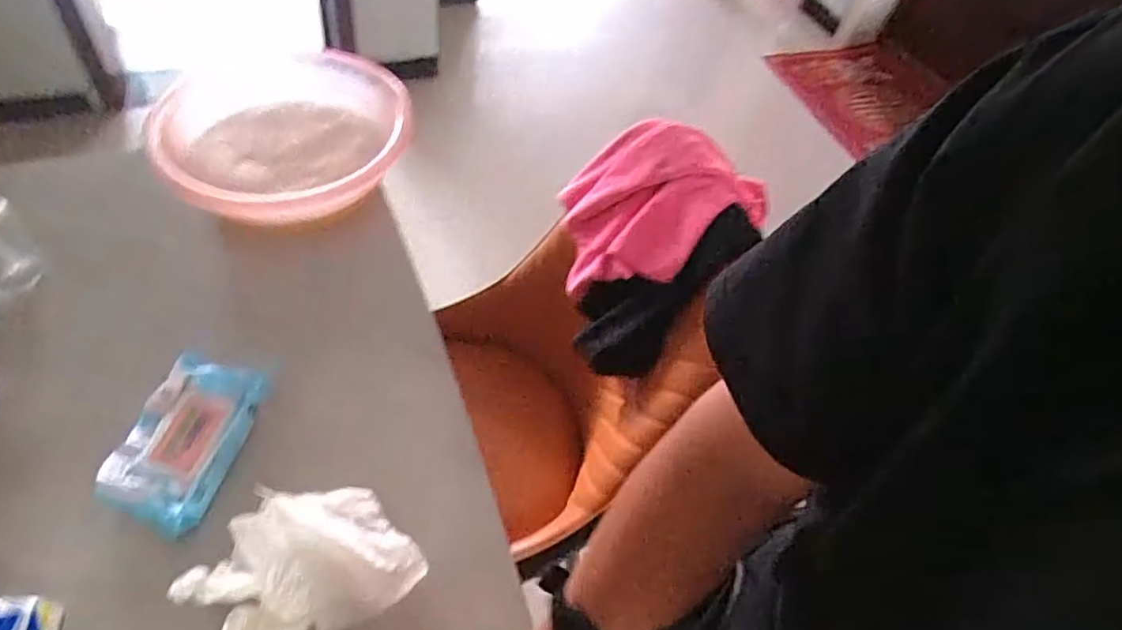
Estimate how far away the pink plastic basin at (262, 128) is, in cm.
89.9
